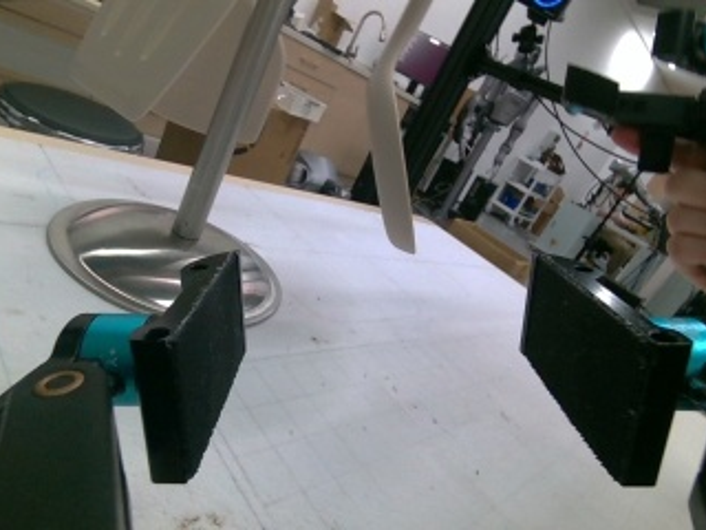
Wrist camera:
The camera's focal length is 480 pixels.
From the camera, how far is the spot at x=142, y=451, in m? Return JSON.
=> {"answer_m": 0.180}
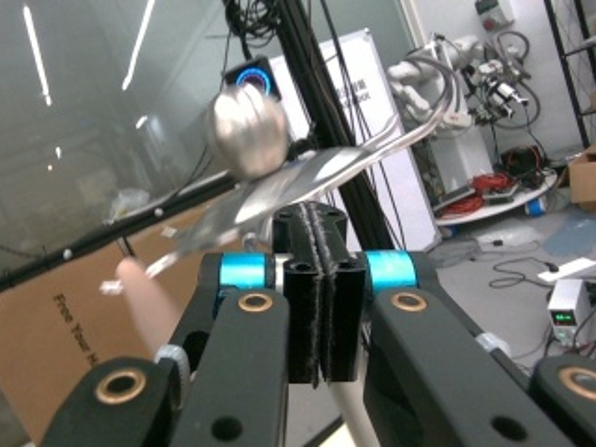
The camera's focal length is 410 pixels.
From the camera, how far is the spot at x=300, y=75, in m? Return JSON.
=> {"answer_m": 1.242}
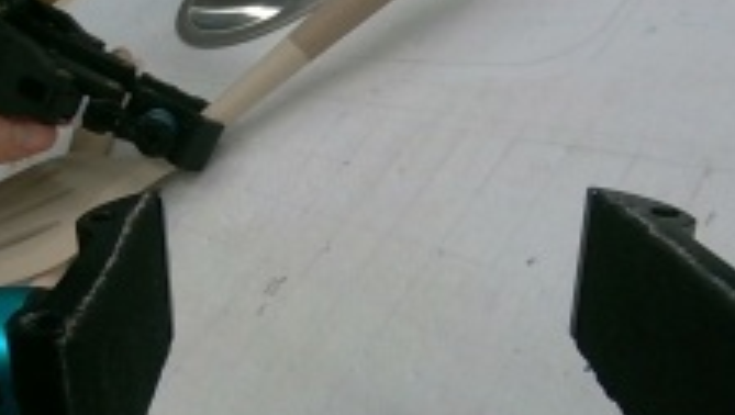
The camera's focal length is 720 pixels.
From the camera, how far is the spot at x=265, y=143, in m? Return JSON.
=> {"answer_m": 0.297}
